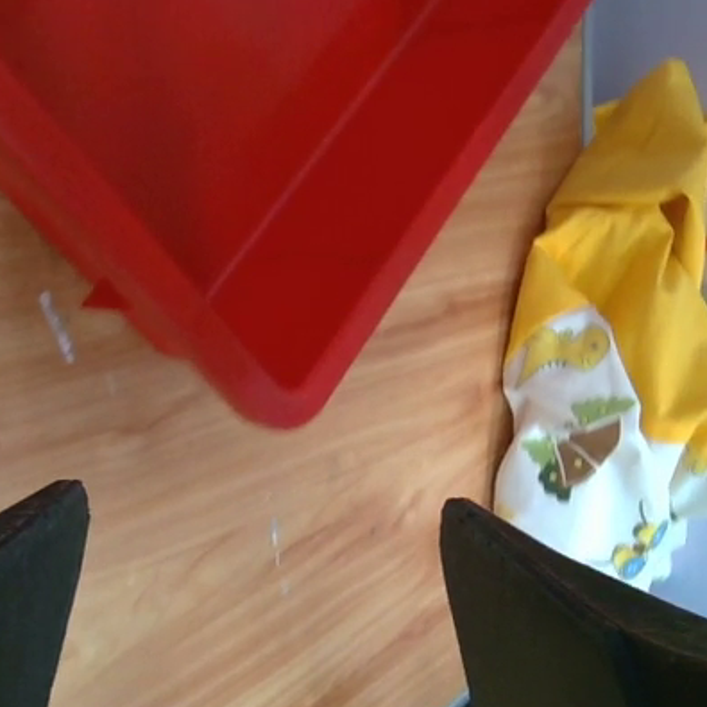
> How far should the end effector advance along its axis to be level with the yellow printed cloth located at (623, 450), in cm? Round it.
around 17 cm
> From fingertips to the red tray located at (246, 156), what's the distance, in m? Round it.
around 0.19 m
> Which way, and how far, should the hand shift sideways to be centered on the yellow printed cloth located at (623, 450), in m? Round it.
right by 0.20 m
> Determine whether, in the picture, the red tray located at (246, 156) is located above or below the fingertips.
above
